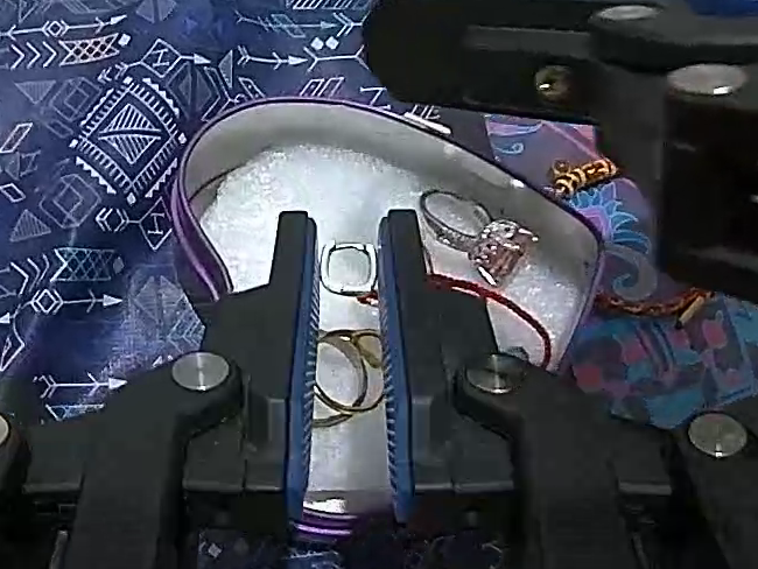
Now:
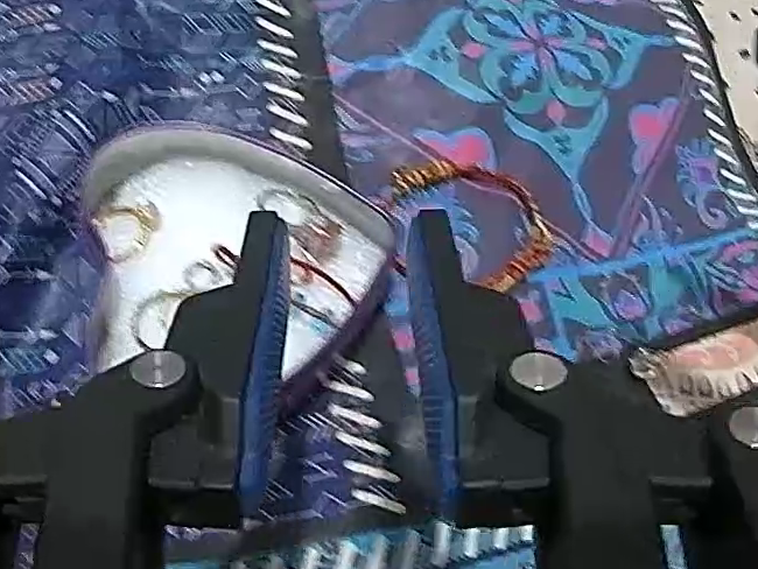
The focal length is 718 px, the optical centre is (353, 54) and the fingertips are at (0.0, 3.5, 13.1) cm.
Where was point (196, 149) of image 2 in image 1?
[318, 133]
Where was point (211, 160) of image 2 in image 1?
[339, 148]
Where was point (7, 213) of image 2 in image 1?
[61, 215]
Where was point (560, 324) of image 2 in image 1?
[745, 349]
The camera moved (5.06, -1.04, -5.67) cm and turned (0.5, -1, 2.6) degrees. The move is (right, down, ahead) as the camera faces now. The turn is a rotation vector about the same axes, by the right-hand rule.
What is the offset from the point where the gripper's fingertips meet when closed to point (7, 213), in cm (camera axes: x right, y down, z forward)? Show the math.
Same point in image 1: (61, 215)
Lens distortion: too large to triangulate
Estimated depth ≈ 21.7 cm
Right of the camera ≈ -11.6 cm
Down from the camera ≈ 5.4 cm
Offset = (right, down, depth) - fingertips = (-11.6, 5.4, 21.7) - (0.0, 3.5, 13.1) = (-11.6, 1.9, 8.6) cm
Would the fingertips close on that exact spot? no
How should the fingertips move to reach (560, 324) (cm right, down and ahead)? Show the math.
Same point in image 1: (745, 349)
Lens distortion: too large to triangulate
Estimated depth ≈ 23.0 cm
Right of the camera ≈ 7.2 cm
Down from the camera ≈ 9.4 cm
Offset = (right, down, depth) - fingertips = (7.2, 9.4, 23.0) - (0.0, 3.5, 13.1) = (7.2, 5.9, 9.9) cm
Would the fingertips close on that exact spot? no
